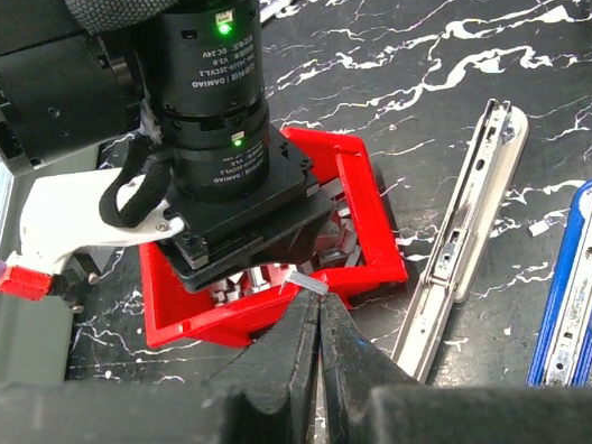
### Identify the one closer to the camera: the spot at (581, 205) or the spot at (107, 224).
That's the spot at (107, 224).

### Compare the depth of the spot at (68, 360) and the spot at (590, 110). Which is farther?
The spot at (68, 360) is more distant.

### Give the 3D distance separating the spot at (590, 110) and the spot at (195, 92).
My estimate is 28.6 cm.

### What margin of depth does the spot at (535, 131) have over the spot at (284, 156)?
Looks like 6.0 cm.

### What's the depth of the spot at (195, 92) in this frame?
It's 20.8 cm away.

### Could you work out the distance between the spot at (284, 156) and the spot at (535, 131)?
The distance is about 19.5 cm.

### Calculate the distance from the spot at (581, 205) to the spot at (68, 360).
Somewhere around 46.4 cm.

